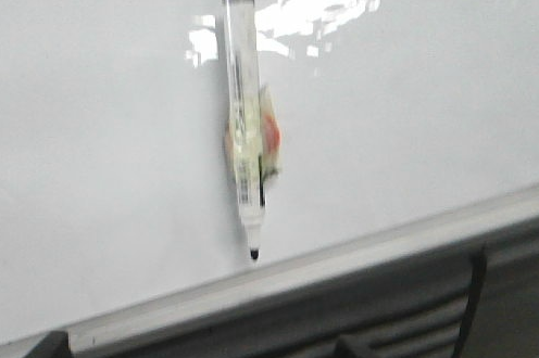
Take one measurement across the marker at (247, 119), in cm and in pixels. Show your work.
Real size ≈ 1.6 cm
Edges: (230, 121), (261, 119)
Size in pixels = sqrt((261 - 230)^2 + (121 - 119)^2) = 31 px
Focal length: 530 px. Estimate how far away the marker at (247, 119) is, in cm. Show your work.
Depth = focal length * real size / size in pixels = 530 * 1.6 / 31 = 27.4 cm
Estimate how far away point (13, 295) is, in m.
0.315
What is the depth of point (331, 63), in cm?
29.3
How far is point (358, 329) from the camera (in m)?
0.429
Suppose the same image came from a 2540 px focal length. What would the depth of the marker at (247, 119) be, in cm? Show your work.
Depth = focal length * real size / size in pixels = 2540 * 1.6 / 31 = 131.1 cm
